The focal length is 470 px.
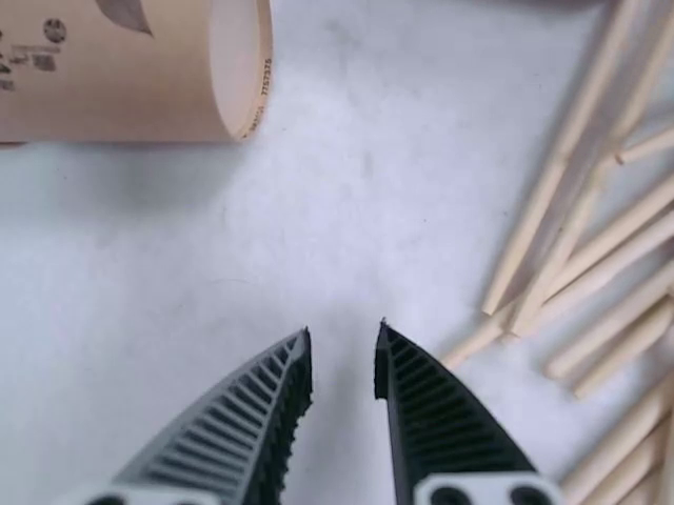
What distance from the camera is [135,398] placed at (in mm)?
166

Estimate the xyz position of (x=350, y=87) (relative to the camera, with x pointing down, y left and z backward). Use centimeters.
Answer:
(-5.7, -0.4, -16.6)

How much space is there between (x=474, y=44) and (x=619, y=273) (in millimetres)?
84

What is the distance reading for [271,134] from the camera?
0.553 ft

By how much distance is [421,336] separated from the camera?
0.148 m

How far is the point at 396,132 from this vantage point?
6.28 inches

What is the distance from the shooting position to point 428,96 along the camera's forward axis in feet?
0.522

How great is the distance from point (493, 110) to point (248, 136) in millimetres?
79

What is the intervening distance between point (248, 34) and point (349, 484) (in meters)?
0.138

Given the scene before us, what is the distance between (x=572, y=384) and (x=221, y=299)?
113mm

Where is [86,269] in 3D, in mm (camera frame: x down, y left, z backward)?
(6, 93, -178)

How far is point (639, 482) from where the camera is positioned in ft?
0.423

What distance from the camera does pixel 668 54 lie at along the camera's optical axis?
0.139m

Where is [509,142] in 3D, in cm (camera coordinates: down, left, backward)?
(-3.4, -5.3, -14.8)

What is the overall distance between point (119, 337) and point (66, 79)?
0.297 feet

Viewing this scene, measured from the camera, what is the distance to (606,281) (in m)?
0.134

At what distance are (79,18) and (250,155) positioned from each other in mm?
69

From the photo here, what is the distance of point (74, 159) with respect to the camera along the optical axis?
0.614 feet
